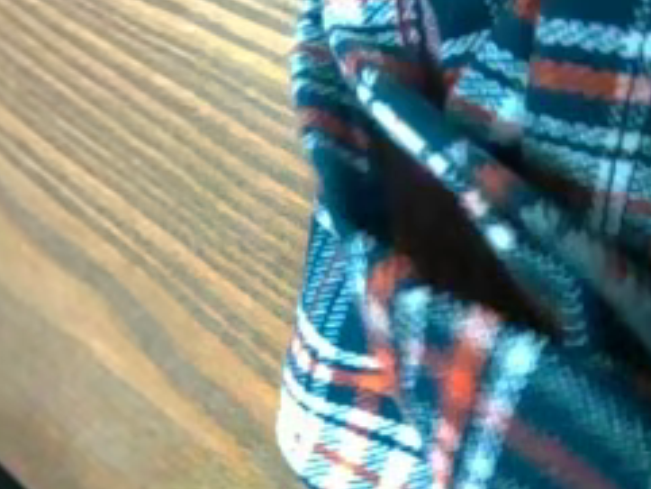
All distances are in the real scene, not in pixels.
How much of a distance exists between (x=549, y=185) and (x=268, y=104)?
0.117m

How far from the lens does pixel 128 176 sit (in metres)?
0.276

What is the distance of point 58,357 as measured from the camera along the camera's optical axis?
32.5cm

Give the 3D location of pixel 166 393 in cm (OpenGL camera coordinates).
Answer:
(-5.1, -4.7, -28.9)

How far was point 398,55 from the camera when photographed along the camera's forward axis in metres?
0.147

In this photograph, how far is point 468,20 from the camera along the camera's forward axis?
5.36 inches

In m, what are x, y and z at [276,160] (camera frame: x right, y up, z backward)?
(-0.013, 0.023, -0.236)

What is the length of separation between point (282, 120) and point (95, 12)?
0.080m

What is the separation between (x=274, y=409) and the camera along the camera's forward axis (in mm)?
260

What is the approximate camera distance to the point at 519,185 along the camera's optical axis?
0.429 feet

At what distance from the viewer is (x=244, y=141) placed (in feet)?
0.791

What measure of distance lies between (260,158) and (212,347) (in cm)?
6.4

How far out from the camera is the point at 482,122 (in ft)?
0.444

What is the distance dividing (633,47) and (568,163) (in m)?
0.019

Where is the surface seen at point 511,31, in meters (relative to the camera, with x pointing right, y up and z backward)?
(0.028, 0.032, -0.130)

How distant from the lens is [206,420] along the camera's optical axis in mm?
280

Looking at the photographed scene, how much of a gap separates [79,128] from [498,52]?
18.8 cm
